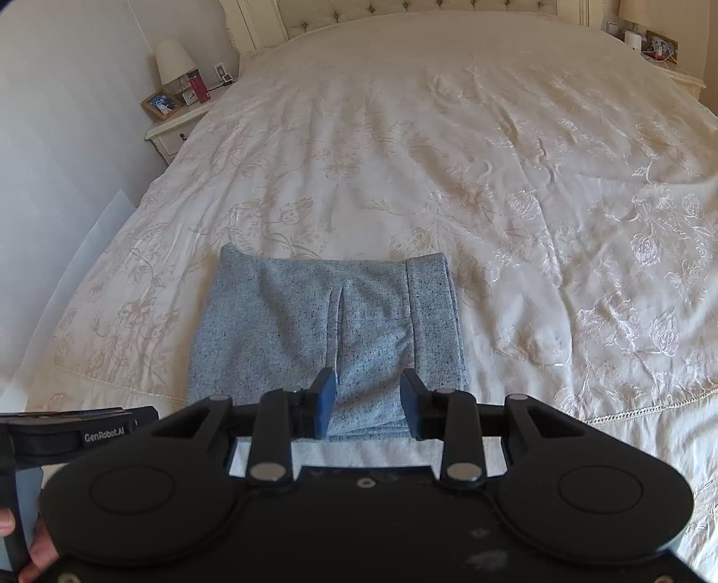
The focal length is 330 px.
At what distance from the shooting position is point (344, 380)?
0.29 m

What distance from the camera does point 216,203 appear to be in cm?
58.3

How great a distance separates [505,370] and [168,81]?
1.98 m

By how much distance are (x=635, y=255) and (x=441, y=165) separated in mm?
329

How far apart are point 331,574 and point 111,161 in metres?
1.84

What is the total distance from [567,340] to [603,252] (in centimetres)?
14.9

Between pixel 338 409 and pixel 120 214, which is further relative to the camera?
pixel 120 214

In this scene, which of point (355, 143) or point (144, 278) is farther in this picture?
point (355, 143)

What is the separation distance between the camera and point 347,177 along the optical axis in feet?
1.75

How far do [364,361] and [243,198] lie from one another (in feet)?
1.38

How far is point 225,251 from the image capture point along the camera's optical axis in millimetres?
437

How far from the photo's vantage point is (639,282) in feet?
1.03

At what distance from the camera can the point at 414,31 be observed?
0.98 m

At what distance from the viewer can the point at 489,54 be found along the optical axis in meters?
0.81

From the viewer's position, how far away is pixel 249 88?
1.03 m

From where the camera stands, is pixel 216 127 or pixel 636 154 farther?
pixel 216 127

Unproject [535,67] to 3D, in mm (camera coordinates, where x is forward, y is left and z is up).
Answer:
(717, -496, 671)

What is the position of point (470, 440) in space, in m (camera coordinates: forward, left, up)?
(0.067, -0.023, -0.033)

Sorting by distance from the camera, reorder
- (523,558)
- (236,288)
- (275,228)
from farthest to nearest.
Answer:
(275,228), (236,288), (523,558)

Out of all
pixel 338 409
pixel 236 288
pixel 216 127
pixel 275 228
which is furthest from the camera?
pixel 216 127

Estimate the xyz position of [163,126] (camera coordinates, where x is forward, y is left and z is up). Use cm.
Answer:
(134.4, 107.1, 88.5)

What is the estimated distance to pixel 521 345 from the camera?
1.027 ft

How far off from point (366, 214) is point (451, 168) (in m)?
0.16
